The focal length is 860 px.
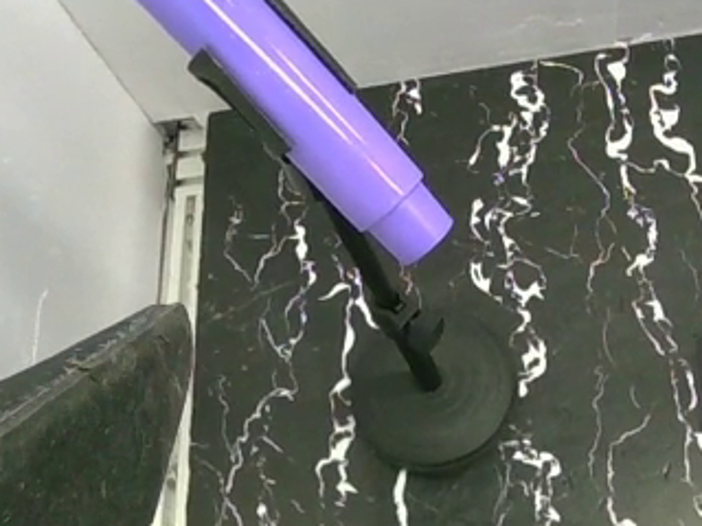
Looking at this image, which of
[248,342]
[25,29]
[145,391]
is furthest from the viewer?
[248,342]

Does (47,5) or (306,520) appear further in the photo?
(47,5)

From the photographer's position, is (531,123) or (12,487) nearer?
(12,487)

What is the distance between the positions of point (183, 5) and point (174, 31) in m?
0.010

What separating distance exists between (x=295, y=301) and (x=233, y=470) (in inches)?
5.05

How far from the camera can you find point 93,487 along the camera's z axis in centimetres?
11.6

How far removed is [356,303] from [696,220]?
0.840ft

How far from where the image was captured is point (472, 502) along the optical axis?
1.813 feet

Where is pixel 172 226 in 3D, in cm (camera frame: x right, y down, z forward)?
(-14.7, -3.1, 73.8)

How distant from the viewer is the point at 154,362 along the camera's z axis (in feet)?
0.452

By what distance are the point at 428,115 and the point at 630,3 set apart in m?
0.185

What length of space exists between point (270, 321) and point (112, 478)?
528 millimetres

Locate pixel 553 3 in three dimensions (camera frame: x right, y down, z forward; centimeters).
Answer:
(15.9, -20.4, 65.3)

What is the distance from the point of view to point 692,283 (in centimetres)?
58.1

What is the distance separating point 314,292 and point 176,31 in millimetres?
372

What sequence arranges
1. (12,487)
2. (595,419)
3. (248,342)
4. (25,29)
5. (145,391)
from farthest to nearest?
(248,342)
(25,29)
(595,419)
(145,391)
(12,487)

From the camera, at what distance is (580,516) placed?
0.532 m

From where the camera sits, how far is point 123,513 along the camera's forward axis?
12.7 cm

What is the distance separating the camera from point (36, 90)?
59.8cm

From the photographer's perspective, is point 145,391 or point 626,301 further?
point 626,301

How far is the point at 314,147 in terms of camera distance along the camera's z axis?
296 millimetres

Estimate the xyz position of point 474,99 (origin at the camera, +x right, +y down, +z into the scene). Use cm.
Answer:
(10.2, -13.5, 69.8)

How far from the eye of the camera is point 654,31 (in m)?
0.679
